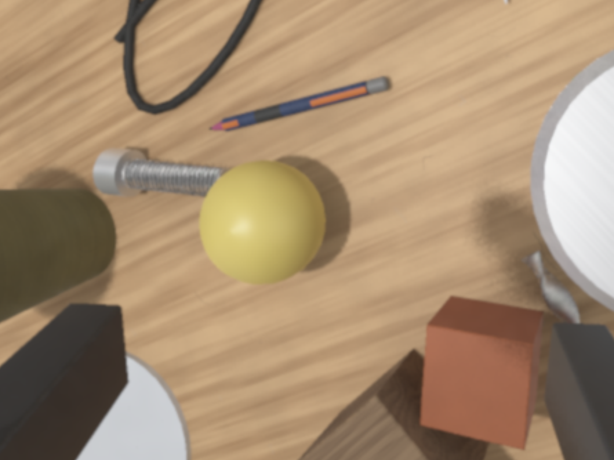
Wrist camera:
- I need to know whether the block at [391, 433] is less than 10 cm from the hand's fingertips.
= No
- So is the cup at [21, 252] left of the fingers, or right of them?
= left
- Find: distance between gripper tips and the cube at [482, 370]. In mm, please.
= 139
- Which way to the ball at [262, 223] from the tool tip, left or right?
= left
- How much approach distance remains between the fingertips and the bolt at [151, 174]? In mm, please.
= 192
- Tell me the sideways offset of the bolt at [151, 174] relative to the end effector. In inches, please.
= 4.5 left
